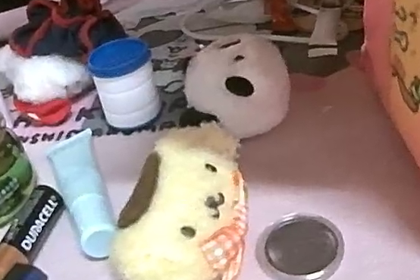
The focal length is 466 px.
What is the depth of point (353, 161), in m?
0.184
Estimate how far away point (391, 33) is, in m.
0.167
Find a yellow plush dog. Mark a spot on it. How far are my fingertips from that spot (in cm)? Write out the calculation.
Where the fingertips would meet: pixel (250, 259), depth ≈ 12.9 cm
Yellow plush dog: pixel (183, 216), depth ≈ 14.1 cm
Forward = object depth - fingertip depth = 14.1 - 12.9 = 1.2 cm
Right of the fingertips ≈ -2.0 cm
Down from the fingertips ≈ -1.0 cm
Straight-line distance = √(forward² + right² + down²) = √(1.2² + (-2.0)² + (-1.0)²) = 2.5 cm
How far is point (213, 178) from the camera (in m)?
0.153
